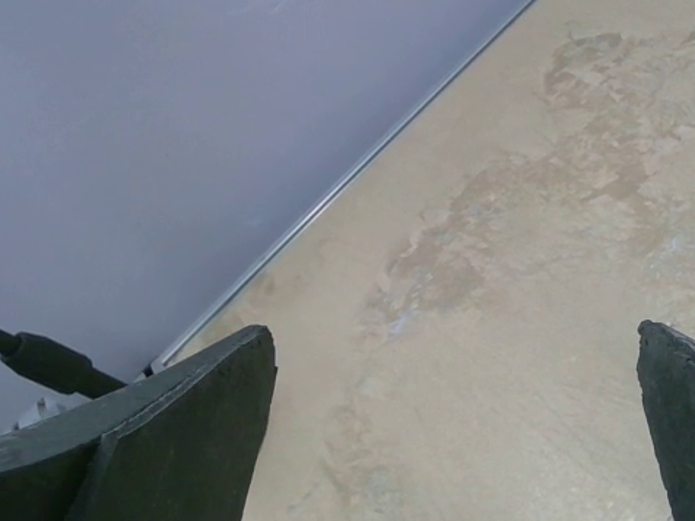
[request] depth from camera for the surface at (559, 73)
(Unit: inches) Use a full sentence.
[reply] Along the camera's viewing axis, the surface at (559, 73) is 19.0 in out.
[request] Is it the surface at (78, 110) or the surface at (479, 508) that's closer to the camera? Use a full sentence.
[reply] Between the surface at (78, 110) and the surface at (479, 508), the one more in the foreground is the surface at (479, 508).
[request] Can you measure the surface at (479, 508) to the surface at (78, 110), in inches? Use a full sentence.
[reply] The distance from the surface at (479, 508) to the surface at (78, 110) is 15.8 in.
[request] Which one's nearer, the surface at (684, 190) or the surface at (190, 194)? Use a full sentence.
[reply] Comparing how far the surface at (684, 190) and the surface at (190, 194) are from the camera, the nearer is the surface at (684, 190).
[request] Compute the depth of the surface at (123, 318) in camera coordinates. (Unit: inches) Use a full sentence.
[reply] The surface at (123, 318) lies at roughly 23.4 in from the camera.
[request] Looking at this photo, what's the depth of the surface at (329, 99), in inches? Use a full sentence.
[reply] In camera coordinates, the surface at (329, 99) has a depth of 23.0 in.
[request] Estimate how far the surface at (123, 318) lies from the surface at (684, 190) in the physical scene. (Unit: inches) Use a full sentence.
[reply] The straight-line distance between the surface at (684, 190) and the surface at (123, 318) is 18.5 in.
